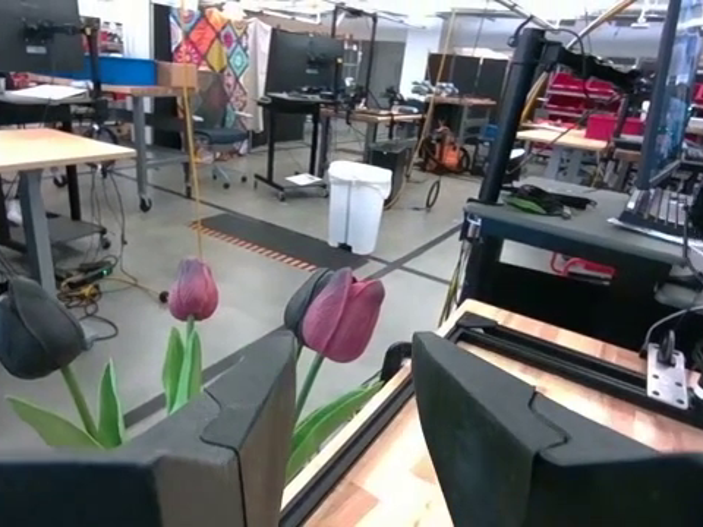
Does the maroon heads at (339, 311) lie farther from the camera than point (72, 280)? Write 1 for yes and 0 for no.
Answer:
0
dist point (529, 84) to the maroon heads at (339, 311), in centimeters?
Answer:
105 cm
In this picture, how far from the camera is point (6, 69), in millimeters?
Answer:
2487 mm
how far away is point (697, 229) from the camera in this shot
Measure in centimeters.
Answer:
81 cm
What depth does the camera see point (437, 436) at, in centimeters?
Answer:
9 cm
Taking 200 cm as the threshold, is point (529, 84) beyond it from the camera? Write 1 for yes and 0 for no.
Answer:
0
